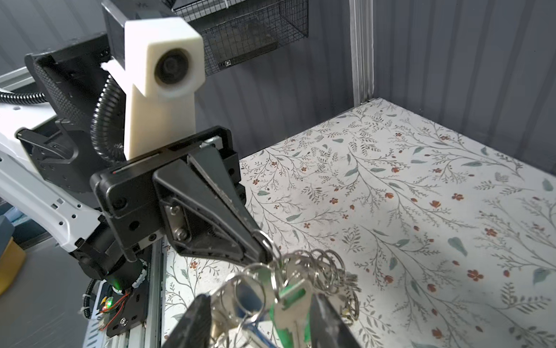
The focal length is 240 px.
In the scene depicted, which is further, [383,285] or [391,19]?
[391,19]

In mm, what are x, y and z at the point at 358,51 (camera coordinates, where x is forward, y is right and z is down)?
(763, 247, -357)

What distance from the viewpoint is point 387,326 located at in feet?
1.108

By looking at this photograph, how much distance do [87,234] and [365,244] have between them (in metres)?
0.473

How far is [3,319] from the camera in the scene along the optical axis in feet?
1.593

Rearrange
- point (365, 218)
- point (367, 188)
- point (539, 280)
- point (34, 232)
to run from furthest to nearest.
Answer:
point (34, 232), point (367, 188), point (365, 218), point (539, 280)

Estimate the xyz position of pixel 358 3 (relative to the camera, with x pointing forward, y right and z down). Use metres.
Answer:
(0.688, 0.225, -0.450)

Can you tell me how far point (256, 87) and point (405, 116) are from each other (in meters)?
0.420

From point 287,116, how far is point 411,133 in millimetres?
356

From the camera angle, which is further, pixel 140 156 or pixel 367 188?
pixel 367 188

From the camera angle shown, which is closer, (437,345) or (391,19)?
(437,345)

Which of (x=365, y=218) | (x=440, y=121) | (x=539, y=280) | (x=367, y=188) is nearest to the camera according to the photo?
(x=539, y=280)

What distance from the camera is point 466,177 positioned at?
1.596 ft

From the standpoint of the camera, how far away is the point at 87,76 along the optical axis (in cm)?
17.2

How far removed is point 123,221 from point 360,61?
0.814 metres

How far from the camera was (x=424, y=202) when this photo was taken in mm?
466

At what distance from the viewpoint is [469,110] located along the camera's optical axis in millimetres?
560

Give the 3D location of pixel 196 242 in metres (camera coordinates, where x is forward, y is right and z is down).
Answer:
(0.165, -0.057, 0.044)

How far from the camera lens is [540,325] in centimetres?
30.8

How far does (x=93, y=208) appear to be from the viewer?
0.411 metres

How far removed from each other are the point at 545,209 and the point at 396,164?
0.733 ft

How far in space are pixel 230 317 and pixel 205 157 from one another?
0.293ft

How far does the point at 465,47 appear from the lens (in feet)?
1.684
